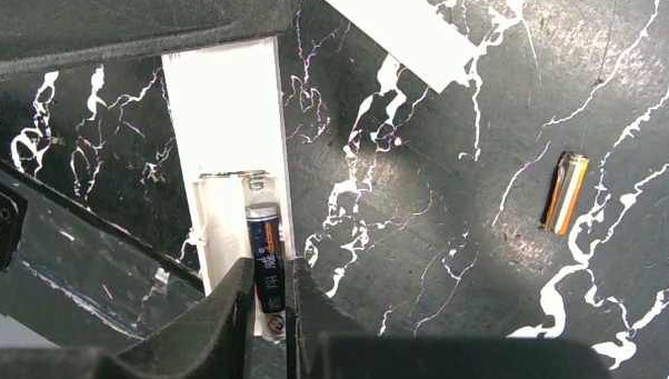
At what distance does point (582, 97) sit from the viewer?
9.98 inches

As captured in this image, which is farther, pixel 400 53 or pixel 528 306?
pixel 528 306

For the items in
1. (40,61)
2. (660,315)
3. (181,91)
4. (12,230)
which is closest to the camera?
(40,61)

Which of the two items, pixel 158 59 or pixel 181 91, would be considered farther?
pixel 158 59

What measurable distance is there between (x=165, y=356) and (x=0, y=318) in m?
0.404

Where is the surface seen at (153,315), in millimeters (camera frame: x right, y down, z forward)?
(-134, 93, 344)

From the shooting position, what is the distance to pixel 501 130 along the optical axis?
0.265 m

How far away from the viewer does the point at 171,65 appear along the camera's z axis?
12.0cm

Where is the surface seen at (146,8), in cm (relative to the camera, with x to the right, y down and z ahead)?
(-4.2, -4.1, 10.7)

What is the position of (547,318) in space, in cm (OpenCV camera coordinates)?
(12.5, 7.6, 29.0)

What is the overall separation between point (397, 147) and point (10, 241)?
29.4 cm

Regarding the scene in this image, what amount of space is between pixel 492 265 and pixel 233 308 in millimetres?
219

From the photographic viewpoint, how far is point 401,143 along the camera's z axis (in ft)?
0.905

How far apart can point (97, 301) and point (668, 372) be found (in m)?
0.380

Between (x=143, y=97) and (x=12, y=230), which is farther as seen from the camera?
(x=12, y=230)

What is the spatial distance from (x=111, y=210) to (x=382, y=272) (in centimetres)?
18.9

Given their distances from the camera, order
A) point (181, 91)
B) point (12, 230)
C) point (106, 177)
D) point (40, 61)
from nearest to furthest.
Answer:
point (40, 61), point (181, 91), point (106, 177), point (12, 230)

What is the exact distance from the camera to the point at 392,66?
0.265m

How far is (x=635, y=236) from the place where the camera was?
268mm

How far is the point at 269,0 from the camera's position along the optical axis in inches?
4.35

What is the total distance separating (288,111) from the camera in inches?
11.08

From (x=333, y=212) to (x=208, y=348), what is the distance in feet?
0.722

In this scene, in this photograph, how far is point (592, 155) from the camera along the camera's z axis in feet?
0.855
